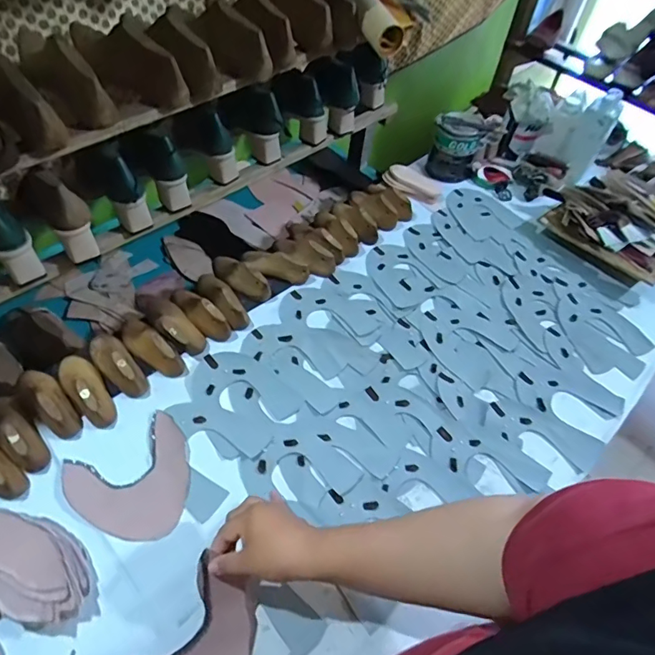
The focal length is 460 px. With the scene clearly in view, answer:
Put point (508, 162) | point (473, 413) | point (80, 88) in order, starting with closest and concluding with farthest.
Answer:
point (80, 88)
point (473, 413)
point (508, 162)

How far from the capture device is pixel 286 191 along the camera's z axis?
1289mm

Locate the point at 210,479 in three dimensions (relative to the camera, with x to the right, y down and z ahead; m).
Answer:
(-0.168, 0.218, 0.662)

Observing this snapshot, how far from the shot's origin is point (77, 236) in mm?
722

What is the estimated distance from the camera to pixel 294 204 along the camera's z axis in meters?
1.254

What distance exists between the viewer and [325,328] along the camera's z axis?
833 millimetres

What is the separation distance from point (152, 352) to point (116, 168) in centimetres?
29.6

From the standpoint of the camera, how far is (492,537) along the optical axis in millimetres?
427

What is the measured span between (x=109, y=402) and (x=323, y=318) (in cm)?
38.0

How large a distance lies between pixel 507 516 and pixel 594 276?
73.2 centimetres

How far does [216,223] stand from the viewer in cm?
117.7

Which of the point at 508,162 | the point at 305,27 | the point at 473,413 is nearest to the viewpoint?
the point at 473,413

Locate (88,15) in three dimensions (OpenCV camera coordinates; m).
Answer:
(-0.450, -0.587, 0.866)

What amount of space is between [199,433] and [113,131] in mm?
459

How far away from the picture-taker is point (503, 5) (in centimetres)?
179.1

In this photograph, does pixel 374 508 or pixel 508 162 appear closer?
pixel 374 508

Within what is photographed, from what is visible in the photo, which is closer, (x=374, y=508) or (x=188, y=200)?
(x=374, y=508)

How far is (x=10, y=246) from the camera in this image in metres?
0.674

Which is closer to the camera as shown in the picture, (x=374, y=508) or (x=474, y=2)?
(x=374, y=508)

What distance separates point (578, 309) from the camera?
91.4 centimetres

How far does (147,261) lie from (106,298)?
13.9 cm

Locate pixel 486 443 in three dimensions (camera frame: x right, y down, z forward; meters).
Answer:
(0.249, 0.183, 0.723)

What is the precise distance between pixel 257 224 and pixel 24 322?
56.6 centimetres
